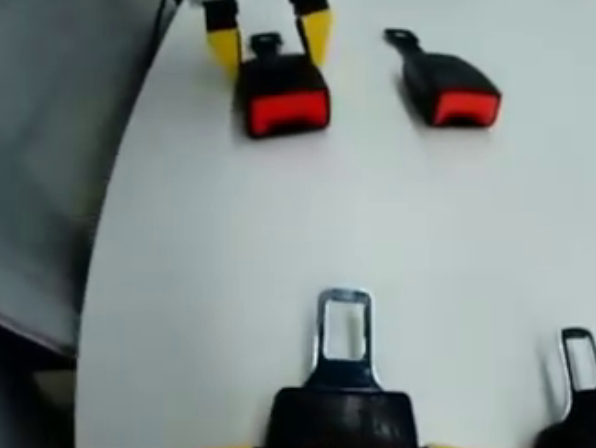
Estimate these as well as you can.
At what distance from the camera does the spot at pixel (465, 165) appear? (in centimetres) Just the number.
21.1

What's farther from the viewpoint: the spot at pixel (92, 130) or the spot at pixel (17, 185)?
spot at pixel (92, 130)

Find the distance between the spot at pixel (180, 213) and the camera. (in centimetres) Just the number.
19.3

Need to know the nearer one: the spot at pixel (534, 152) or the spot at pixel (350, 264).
spot at pixel (350, 264)

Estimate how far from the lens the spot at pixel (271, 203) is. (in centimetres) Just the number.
19.4

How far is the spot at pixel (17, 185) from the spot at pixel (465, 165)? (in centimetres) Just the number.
25.0

